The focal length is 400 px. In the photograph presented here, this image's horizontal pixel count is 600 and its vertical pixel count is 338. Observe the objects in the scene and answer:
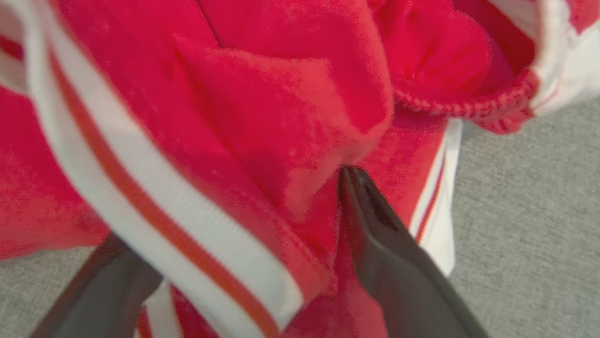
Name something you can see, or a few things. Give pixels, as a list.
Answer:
- garment (256, 40)

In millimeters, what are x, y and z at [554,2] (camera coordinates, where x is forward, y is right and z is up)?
(91, 56, 37)

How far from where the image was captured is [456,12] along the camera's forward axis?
0.107 m

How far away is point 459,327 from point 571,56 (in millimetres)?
77

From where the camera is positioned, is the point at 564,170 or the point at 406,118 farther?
the point at 564,170

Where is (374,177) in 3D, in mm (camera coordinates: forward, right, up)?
(109, 20, -2)

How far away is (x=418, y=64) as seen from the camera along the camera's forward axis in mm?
106

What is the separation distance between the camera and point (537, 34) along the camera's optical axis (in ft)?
0.312

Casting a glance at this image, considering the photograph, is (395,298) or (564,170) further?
(564,170)

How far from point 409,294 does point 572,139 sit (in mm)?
122

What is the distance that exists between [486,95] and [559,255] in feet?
0.287

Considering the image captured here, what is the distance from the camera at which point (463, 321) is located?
2.70 inches

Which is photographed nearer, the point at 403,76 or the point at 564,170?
the point at 403,76

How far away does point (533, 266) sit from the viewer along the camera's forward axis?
0.150 meters

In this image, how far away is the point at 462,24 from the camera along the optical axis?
0.345 feet

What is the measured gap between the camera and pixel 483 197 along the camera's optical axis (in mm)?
148

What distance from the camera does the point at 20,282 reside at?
117 millimetres

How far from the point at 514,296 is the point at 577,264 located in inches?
1.09
